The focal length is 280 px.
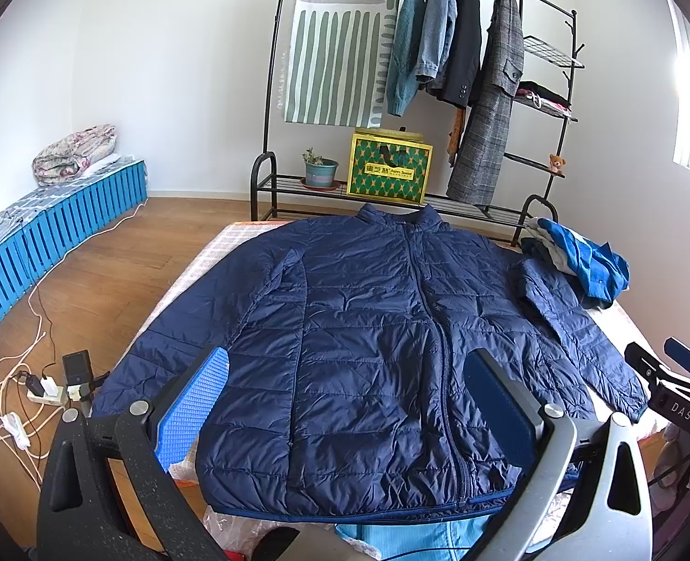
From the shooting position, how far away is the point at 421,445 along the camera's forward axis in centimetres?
26.4

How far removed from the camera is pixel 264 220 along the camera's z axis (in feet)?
4.48

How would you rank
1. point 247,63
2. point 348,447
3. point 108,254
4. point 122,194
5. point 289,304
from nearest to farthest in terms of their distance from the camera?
point 348,447 < point 289,304 < point 108,254 < point 247,63 < point 122,194

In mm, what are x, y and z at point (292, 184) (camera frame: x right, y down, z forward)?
(-257, -465, 1311)

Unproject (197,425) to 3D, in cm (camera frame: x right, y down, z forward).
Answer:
(-5.1, 5.1, 8.0)

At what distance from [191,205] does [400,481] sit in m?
1.86

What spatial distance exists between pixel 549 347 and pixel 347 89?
1142 mm

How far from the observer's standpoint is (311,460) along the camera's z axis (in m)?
0.24

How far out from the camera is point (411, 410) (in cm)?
30.6

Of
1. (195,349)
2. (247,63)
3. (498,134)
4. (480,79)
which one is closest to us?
(195,349)

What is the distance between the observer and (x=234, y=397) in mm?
303

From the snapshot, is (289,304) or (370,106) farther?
(370,106)

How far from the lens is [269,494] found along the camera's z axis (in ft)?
0.70

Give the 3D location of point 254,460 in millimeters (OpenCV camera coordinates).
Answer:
(-92, 186, 239)

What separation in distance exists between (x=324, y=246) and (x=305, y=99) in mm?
809

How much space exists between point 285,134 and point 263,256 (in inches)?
48.16

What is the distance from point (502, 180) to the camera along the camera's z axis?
1471mm

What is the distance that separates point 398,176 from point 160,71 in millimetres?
1714

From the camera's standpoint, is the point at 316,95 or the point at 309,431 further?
the point at 316,95

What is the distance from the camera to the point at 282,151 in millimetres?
1517

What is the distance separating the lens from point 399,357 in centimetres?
37.2

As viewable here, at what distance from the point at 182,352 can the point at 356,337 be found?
26.3 centimetres

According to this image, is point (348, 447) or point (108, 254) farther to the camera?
point (108, 254)
